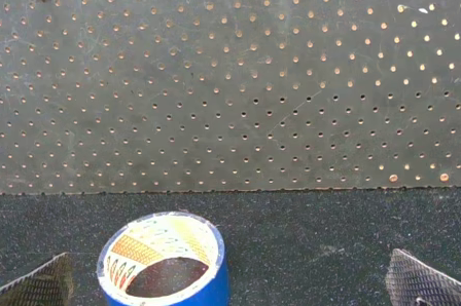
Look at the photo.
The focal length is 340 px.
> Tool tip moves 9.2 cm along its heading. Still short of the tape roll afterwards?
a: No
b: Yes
b: Yes
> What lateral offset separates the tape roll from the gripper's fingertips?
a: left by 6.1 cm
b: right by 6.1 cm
a: left by 6.1 cm
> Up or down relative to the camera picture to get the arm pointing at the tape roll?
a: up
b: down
b: down
